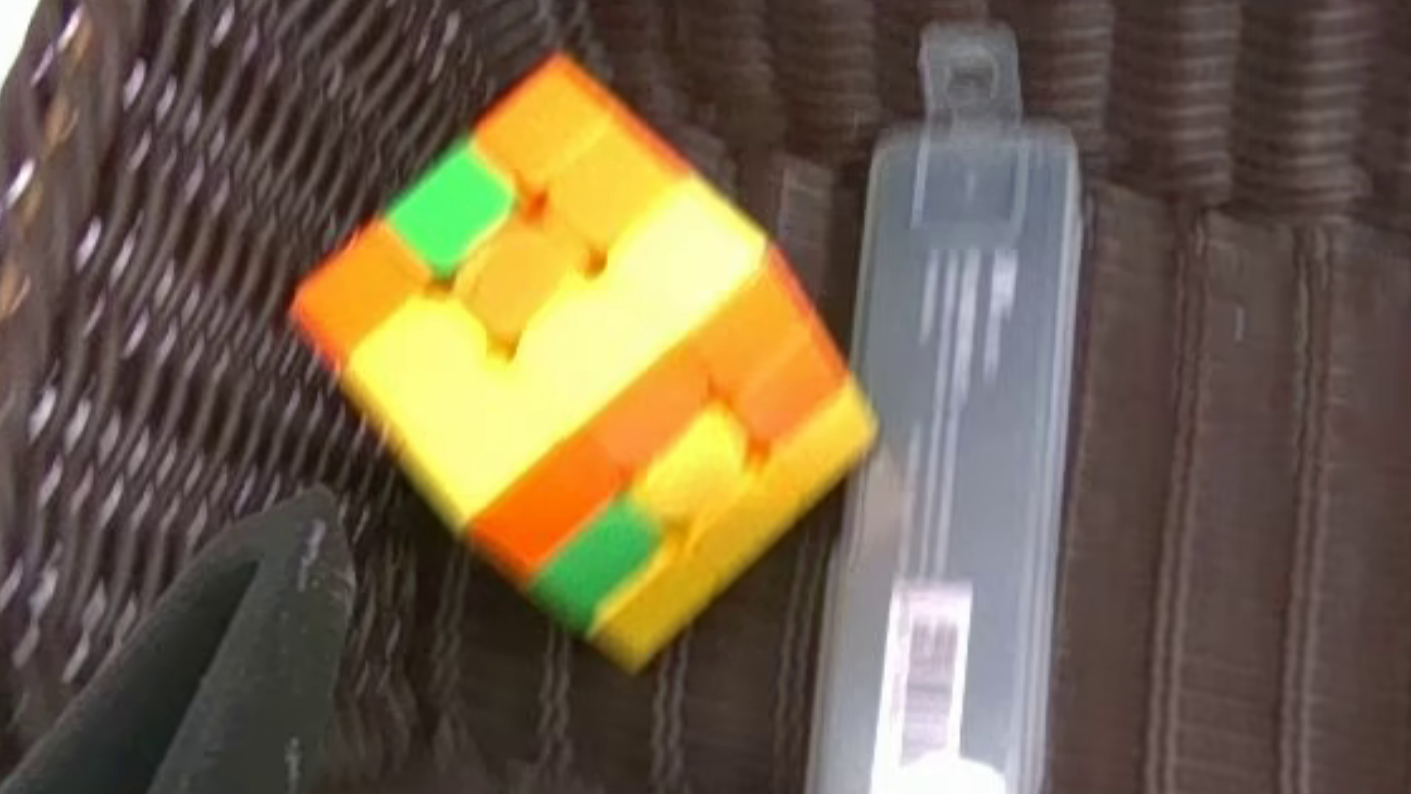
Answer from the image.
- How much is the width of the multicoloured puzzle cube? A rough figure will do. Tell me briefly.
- A grasp on the multicoloured puzzle cube requires a jaw opening of about 8 cm.
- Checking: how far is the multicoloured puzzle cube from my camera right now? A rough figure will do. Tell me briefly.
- From the viewpoint of this photo, the multicoloured puzzle cube is 23 cm away.
